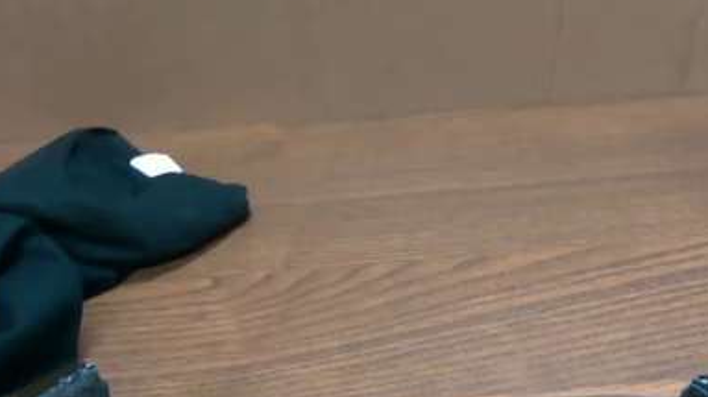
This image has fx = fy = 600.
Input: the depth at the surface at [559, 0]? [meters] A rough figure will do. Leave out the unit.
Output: 0.56
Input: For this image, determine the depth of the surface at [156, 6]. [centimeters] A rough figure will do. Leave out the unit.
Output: 55
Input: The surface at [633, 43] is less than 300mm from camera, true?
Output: No
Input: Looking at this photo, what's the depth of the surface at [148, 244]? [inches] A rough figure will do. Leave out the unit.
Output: 16
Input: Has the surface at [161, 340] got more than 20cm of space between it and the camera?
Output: Yes
